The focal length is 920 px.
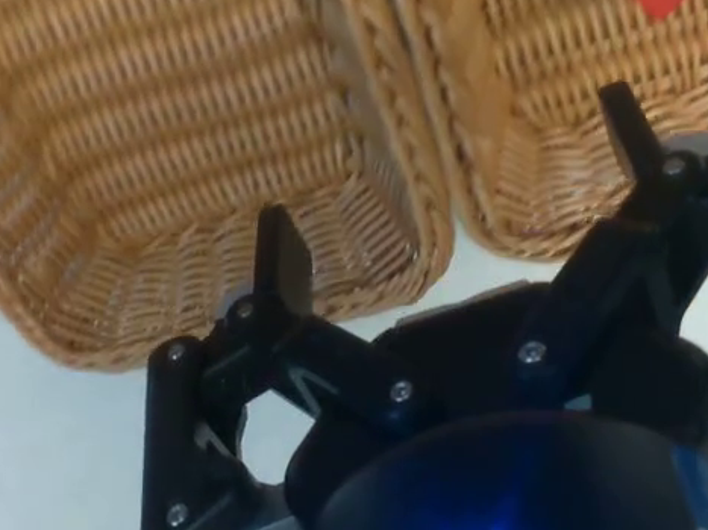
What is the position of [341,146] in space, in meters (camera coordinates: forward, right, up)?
(0.409, -0.005, 0.053)

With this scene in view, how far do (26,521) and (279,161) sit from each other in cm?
33.0

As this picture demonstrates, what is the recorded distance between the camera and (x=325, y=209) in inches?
16.64

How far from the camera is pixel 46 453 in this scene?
550 millimetres

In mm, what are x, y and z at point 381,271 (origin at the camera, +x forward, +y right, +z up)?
(395, 12, -3)

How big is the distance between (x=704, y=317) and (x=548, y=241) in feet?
0.500

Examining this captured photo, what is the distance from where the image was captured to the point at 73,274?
0.422 meters

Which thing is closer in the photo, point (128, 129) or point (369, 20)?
point (369, 20)

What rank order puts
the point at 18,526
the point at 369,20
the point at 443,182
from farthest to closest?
1. the point at 18,526
2. the point at 443,182
3. the point at 369,20

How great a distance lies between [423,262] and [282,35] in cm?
10.9

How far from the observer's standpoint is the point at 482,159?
357mm

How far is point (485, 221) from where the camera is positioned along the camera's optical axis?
36.7 centimetres

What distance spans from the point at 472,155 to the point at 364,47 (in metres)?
0.059

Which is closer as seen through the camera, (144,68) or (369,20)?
(369,20)

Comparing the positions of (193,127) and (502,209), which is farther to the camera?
(193,127)

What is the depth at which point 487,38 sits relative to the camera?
372mm

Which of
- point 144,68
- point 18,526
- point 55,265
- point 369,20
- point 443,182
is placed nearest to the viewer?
point 369,20

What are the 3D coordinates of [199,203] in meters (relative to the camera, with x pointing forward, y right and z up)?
(0.427, -0.072, 0.028)

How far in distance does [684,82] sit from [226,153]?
0.643ft

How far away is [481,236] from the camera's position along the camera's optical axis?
369mm

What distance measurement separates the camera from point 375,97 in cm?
33.7

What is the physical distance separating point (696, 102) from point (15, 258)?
0.294 metres

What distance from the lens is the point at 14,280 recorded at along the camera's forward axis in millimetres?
395
